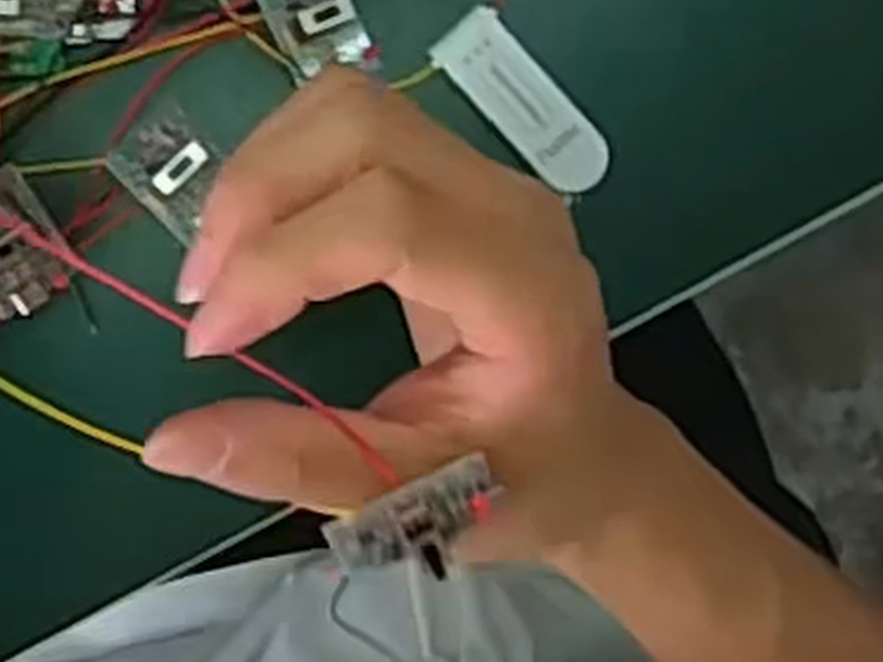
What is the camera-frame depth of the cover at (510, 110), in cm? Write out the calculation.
Opposite edges: (453, 26), (601, 181)
True size across the view ≈ 6.1 cm
Apparent size = √((601 − 453)² + (181 − 26)²) = 214 px
Focal length ≈ 1380 px
Distance from the camera = focal length × true size / apparent size = 1380 × 6.1 / 214 = 39.3 cm
